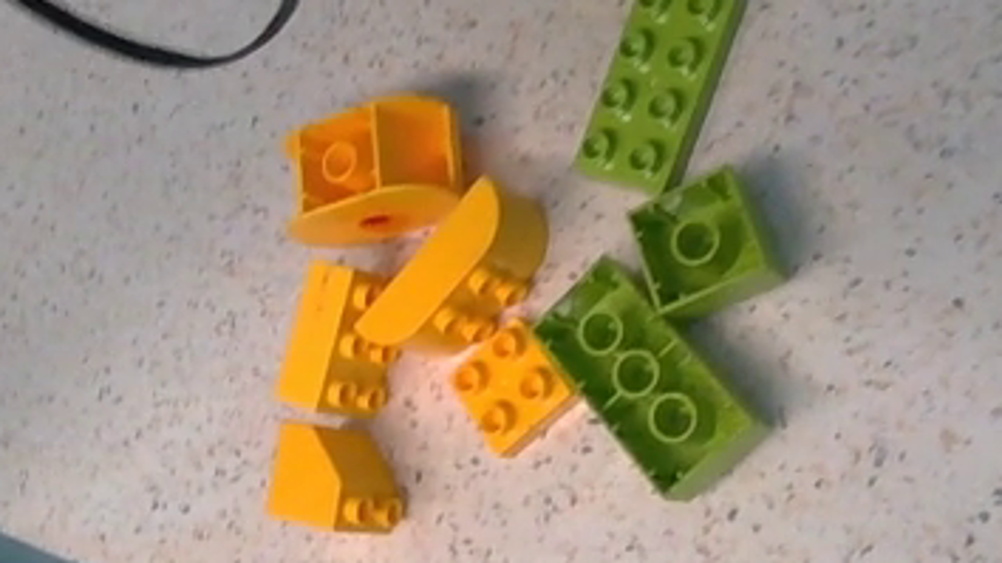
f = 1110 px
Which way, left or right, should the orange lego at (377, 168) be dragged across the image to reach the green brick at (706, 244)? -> right
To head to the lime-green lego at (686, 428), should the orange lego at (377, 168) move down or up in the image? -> down
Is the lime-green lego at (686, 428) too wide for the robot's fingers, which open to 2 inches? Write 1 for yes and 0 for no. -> 0
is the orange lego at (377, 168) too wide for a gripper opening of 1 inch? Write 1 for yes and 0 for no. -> 1
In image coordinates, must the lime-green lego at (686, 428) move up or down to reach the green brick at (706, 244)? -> up
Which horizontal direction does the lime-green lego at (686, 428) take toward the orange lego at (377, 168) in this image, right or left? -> left
